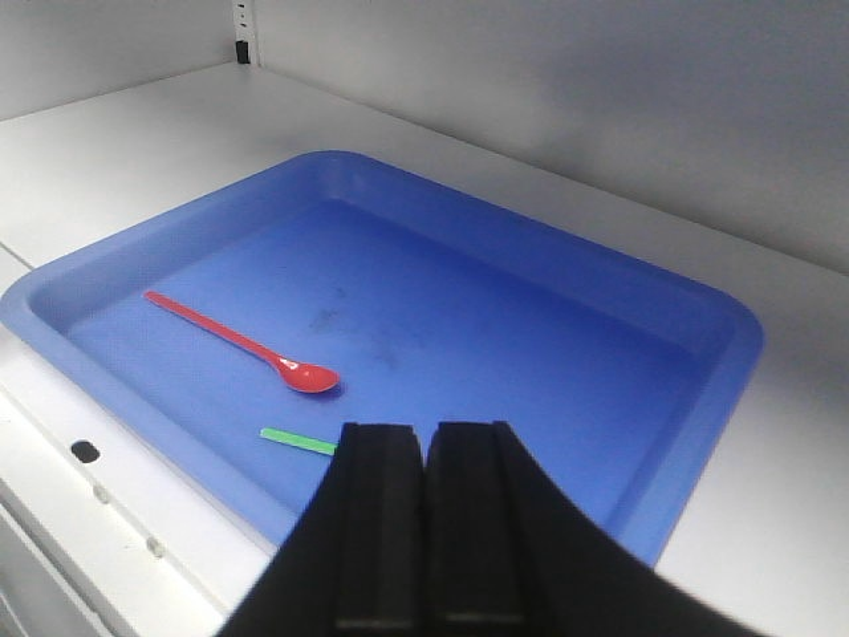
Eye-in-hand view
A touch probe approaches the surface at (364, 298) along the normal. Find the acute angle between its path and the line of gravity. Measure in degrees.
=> roughly 1 degree
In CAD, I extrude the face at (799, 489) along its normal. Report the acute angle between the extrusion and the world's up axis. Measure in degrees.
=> roughly 0 degrees
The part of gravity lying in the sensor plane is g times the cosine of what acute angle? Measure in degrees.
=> roughly 38 degrees
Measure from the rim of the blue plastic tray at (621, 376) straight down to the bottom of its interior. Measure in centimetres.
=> roughly 3 cm
